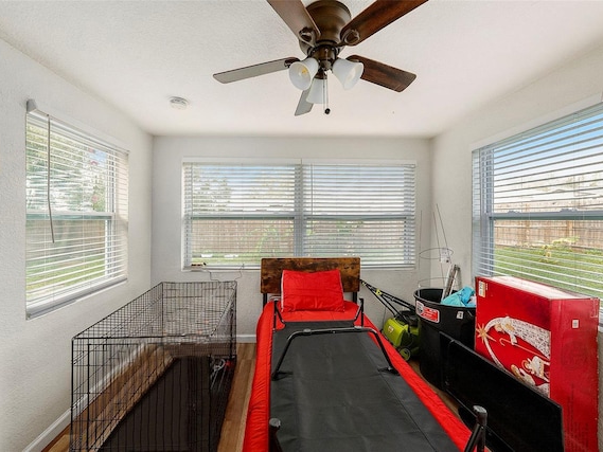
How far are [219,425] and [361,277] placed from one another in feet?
6.62

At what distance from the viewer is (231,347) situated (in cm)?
249

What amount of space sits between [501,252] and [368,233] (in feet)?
4.36

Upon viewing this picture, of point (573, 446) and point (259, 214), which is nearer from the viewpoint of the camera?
point (573, 446)

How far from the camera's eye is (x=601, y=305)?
149 centimetres

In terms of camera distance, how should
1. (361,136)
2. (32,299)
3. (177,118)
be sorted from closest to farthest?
1. (32,299)
2. (177,118)
3. (361,136)

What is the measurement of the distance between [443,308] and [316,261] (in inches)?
52.6

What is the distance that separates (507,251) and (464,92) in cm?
130

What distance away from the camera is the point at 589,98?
1510mm

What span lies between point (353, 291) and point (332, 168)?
4.82 feet

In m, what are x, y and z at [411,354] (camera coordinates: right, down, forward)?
(1.09, 1.26, 2.60)

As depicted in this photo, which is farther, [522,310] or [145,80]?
[145,80]

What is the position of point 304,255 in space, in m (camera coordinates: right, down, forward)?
(0.04, 0.36, 3.16)

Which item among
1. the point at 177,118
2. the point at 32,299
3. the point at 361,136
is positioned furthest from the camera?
the point at 361,136

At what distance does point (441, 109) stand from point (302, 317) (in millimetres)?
2261

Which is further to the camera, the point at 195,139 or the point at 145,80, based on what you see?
the point at 195,139

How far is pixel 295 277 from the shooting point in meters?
2.83

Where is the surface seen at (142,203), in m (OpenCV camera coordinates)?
(-1.73, -0.24, 2.88)

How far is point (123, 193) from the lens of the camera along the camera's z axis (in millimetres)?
2593

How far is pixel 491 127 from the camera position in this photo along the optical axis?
222cm

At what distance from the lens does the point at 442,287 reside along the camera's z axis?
9.78ft

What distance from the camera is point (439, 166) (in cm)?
302

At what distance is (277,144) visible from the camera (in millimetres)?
3098
